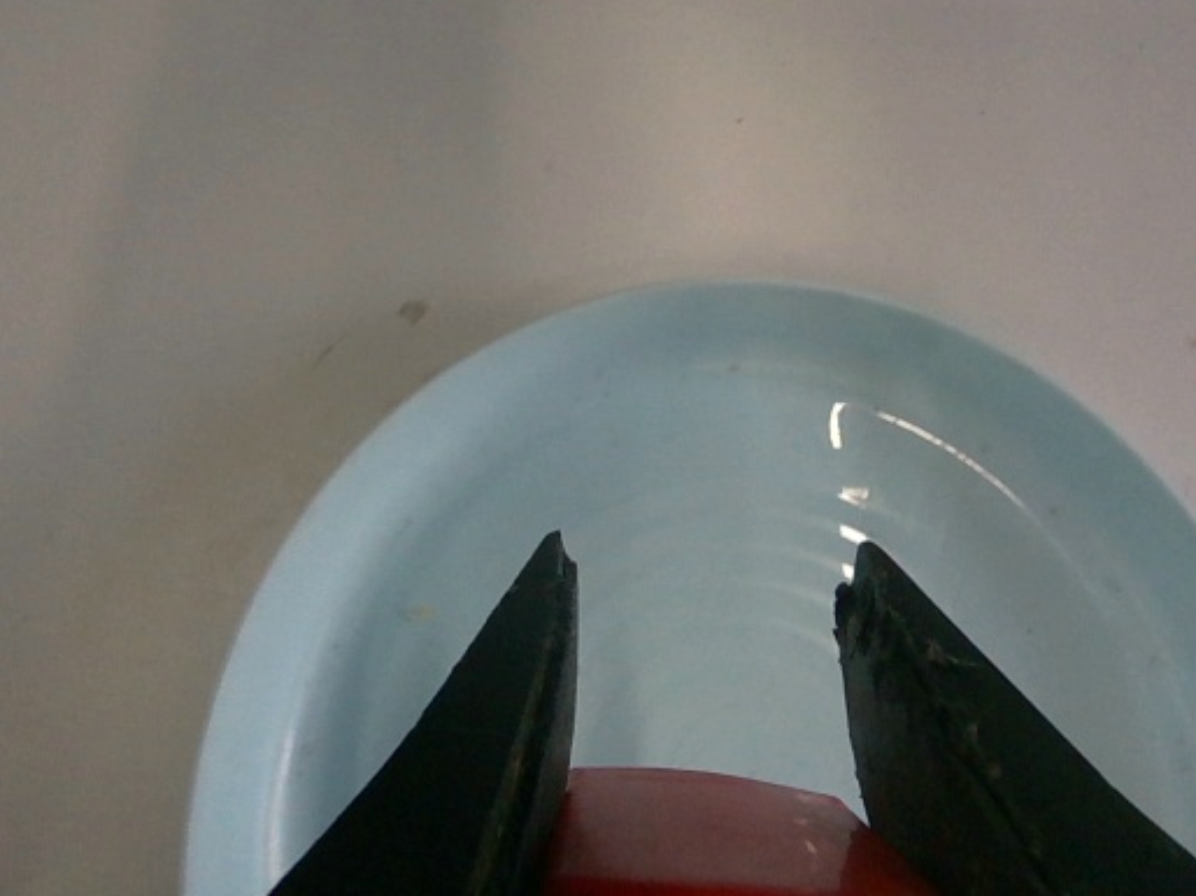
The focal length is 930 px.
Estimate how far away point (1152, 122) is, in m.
0.222
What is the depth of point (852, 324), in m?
0.185
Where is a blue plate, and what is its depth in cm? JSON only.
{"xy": [631, 429], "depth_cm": 18.5}
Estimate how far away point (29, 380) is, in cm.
19.1
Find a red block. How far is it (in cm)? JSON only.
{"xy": [703, 829], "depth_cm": 7.6}
